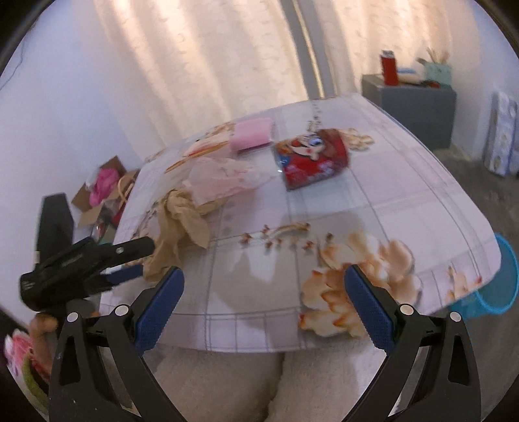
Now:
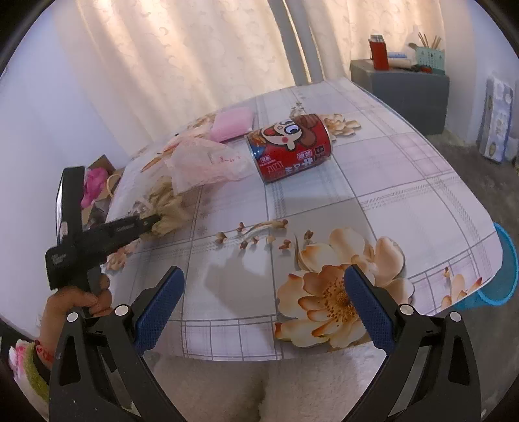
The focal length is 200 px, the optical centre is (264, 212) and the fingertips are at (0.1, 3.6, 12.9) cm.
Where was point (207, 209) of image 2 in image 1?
[231, 212]
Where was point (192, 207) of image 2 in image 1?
[216, 210]
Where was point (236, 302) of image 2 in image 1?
[260, 296]
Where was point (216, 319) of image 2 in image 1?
[241, 312]
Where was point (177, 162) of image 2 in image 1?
[194, 175]
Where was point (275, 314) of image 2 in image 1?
[299, 306]
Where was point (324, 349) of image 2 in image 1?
[344, 338]
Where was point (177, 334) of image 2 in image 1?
[200, 328]
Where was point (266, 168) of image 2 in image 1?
[291, 176]
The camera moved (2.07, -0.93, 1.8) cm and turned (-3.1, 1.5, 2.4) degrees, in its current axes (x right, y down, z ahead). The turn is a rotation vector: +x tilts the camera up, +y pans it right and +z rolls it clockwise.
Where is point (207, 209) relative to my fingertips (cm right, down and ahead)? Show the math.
In image 1: (231, 212)
Lens distortion: too large to triangulate
Depth ≈ 24.4 cm
Right of the camera ≈ -7.2 cm
Down from the camera ≈ -0.4 cm
Offset = (right, down, depth) - fingertips = (-7.2, -0.4, 24.4) - (0.1, 3.6, 12.9) = (-7.3, -4.0, 11.5) cm
Between the fingers? no
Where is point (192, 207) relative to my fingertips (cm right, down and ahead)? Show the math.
In image 1: (216, 210)
Lens distortion: too large to triangulate
Depth ≈ 25.8 cm
Right of the camera ≈ -9.7 cm
Down from the camera ≈ -0.7 cm
Offset = (right, down, depth) - fingertips = (-9.7, -0.7, 25.8) - (0.1, 3.6, 12.9) = (-9.8, -4.3, 12.9) cm
Between the fingers? no
